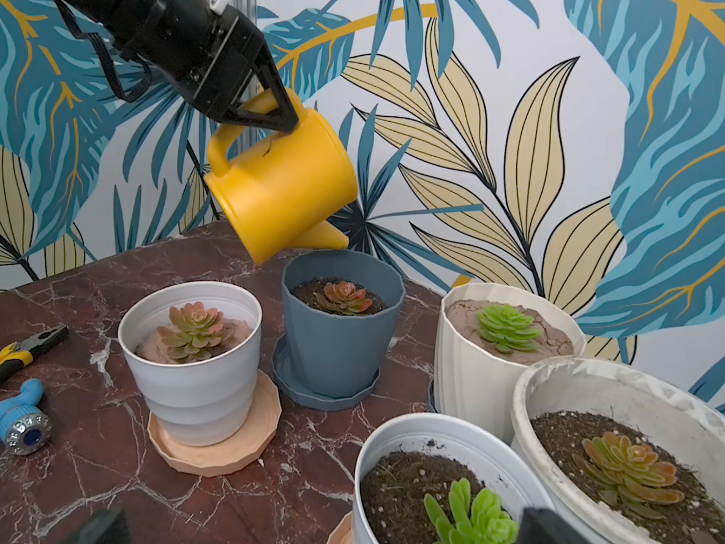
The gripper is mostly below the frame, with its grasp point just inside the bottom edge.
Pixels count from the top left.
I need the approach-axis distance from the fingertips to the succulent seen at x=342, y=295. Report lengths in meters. 0.295 m.
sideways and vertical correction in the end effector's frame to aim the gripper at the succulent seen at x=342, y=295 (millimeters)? 17 mm to the right / 92 mm down.
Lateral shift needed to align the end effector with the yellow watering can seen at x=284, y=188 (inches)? 1.3 in to the left.
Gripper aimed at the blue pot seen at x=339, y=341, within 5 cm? No.
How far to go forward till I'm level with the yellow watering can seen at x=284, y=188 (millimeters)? 260 mm.
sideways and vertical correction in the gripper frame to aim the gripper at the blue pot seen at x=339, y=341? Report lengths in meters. 0.013 m to the right / 0.105 m down.
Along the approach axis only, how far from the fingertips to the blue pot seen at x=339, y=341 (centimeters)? 23.9 cm.
